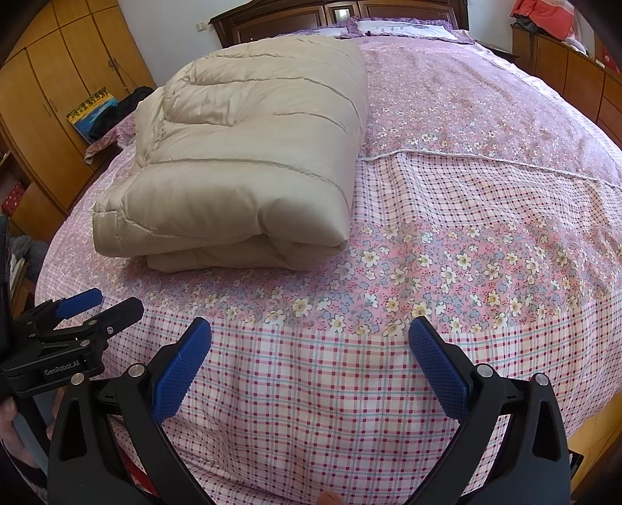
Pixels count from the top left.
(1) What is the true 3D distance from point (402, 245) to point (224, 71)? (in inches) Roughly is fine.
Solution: 9 in
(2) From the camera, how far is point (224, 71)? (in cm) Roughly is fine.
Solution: 17 cm
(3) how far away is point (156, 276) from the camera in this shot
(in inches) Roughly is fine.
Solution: 7 in
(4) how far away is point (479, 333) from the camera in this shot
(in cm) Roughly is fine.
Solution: 11 cm
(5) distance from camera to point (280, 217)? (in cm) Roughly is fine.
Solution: 11 cm
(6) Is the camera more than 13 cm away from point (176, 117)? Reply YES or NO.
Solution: YES
